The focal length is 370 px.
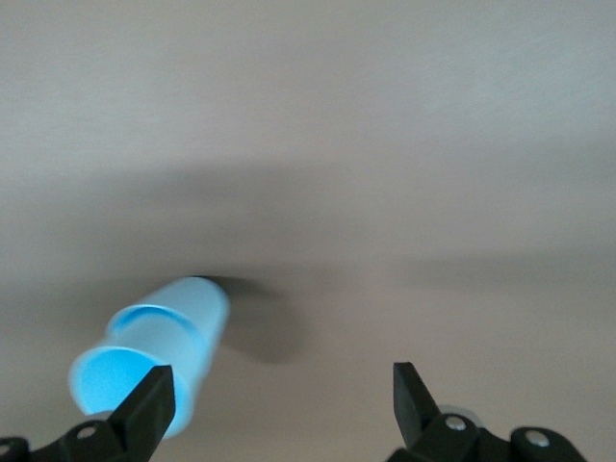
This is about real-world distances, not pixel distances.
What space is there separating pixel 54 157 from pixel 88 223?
6.5 cm

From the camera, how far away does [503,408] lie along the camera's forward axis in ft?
1.17

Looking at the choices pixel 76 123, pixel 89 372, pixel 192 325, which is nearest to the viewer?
pixel 89 372

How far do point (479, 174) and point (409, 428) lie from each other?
235 mm

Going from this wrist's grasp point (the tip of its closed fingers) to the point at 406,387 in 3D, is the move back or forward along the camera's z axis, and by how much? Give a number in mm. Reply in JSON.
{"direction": "back", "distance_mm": 36}

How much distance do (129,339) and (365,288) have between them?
0.641 ft

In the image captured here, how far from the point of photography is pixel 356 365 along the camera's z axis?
1.185 feet

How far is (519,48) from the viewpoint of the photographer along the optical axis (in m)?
0.28

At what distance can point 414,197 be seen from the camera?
0.31 meters

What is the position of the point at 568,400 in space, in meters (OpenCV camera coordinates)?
(0.242, 0.158, 0.346)

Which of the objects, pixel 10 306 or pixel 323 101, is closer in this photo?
pixel 323 101

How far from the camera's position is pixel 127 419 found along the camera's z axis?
0.371ft

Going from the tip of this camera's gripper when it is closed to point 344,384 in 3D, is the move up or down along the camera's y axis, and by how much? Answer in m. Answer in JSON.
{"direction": "down", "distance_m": 0.091}

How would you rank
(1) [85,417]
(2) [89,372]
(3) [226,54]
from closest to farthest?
(2) [89,372] < (3) [226,54] < (1) [85,417]

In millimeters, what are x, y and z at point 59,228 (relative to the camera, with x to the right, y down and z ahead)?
(-237, -4, 349)

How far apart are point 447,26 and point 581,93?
0.373 feet

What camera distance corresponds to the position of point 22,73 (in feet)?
1.03

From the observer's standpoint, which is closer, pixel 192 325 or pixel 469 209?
pixel 192 325

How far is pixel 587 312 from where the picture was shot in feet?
1.05

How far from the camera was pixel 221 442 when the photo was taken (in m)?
0.41

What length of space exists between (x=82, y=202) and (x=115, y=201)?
3.2cm

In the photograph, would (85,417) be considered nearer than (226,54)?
No

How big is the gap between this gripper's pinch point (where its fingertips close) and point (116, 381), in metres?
0.15

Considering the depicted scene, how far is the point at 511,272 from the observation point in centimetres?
32.0

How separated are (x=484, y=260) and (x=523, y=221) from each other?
0.04m

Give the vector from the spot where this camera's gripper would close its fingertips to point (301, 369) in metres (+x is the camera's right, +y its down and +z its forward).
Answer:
(0.002, 0.076, 0.205)

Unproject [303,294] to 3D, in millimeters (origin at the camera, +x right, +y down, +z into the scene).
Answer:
(-6, 57, 347)
